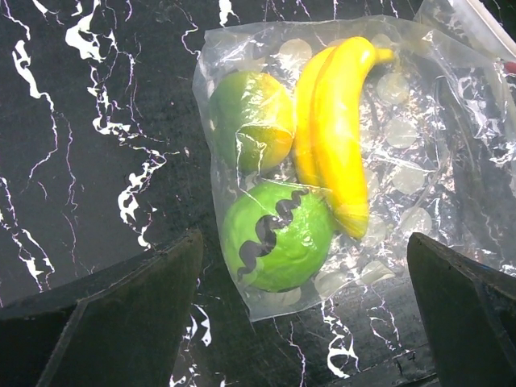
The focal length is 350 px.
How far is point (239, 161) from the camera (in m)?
0.247
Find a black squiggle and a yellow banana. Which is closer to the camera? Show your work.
Black squiggle: at (271, 223), depth ~ 22.8 cm
Yellow banana: at (354, 56), depth ~ 25.6 cm
Compare the depths: 22.8 < 25.6
Answer: black squiggle
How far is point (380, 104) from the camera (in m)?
0.316
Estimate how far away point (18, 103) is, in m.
0.293
